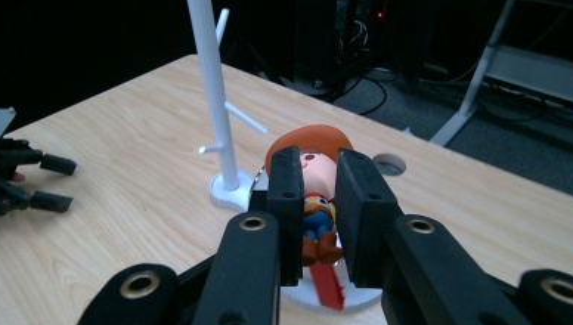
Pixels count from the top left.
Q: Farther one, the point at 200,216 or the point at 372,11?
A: point at 372,11
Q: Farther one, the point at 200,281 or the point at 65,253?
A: point at 65,253
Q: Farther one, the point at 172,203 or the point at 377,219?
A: point at 172,203
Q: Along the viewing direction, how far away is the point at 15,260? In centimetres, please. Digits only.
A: 36.5
